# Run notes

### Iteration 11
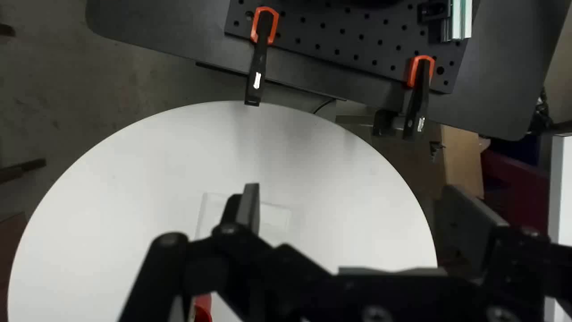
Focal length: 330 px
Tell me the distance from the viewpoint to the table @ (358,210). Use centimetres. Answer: 68.2 cm
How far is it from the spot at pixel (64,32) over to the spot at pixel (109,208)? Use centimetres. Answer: 127.5 cm
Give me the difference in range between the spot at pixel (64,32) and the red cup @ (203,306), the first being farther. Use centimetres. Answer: 86.8 cm
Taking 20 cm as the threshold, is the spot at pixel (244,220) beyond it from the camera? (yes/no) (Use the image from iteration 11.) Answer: no

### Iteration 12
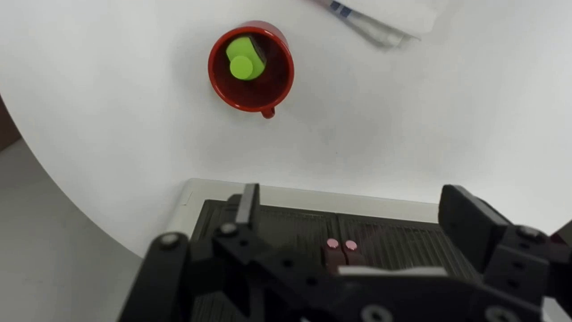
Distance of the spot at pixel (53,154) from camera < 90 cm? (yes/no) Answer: yes
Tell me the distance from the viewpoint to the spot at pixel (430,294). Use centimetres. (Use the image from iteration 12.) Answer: 8.9 cm
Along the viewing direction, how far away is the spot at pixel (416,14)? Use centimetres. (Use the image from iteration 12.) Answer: 35.5 cm
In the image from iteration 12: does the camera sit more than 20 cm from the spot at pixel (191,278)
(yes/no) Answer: no
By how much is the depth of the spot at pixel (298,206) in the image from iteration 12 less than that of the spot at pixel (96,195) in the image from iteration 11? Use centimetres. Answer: 15.4 cm
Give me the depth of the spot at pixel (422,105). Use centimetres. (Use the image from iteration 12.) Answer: 43.0 cm
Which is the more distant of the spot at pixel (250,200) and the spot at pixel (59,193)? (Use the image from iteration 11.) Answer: the spot at pixel (59,193)
